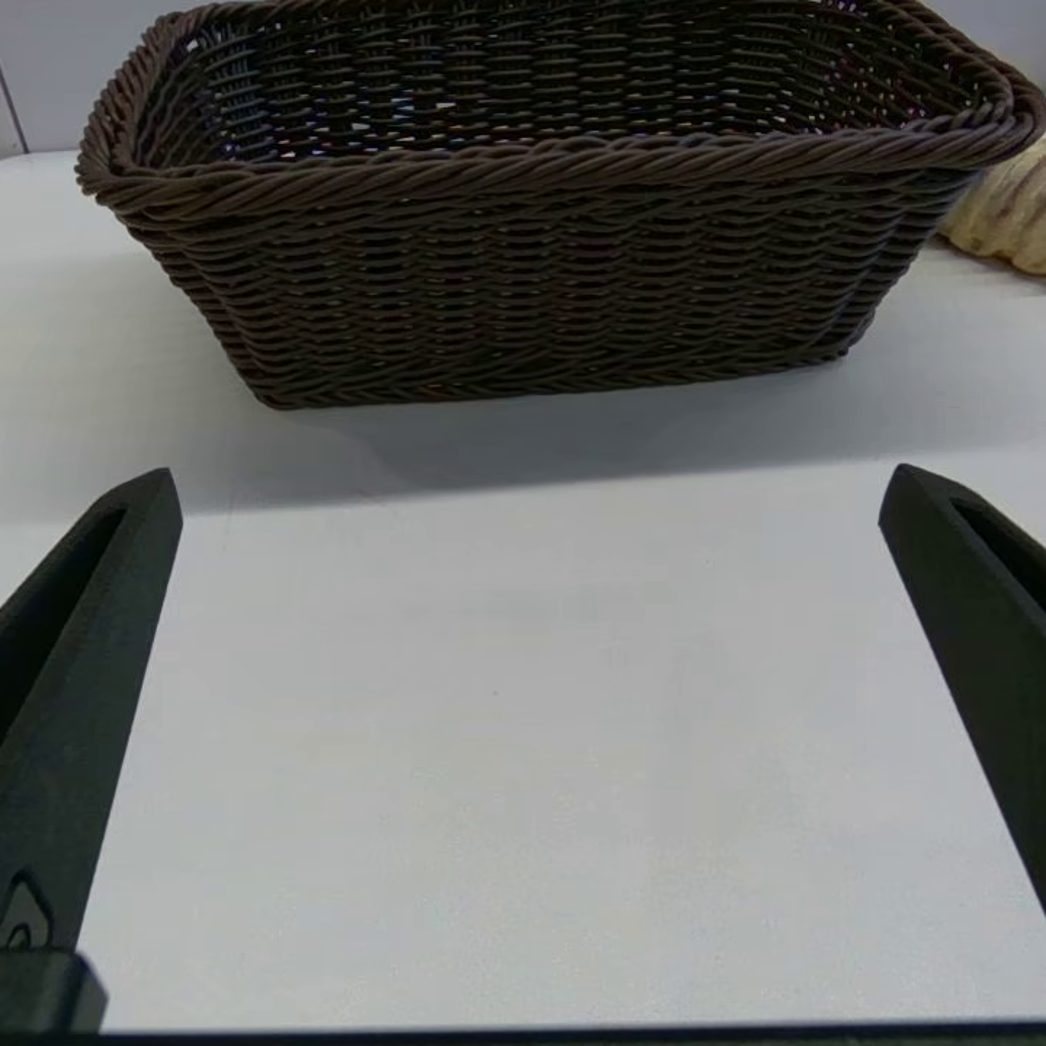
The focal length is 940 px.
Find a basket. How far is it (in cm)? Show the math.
Pixel: (468, 198)
Opposite edges: (102, 204), (952, 204)
Apparent span = 952 - 102 = 850 px
True span ≈ 25.9 cm
Distance from the camera = focal length × true span / apparent span = 940 × 25.9 / 850 = 28.6 cm
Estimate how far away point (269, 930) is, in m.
0.204
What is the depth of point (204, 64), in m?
0.396
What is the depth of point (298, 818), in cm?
22.4
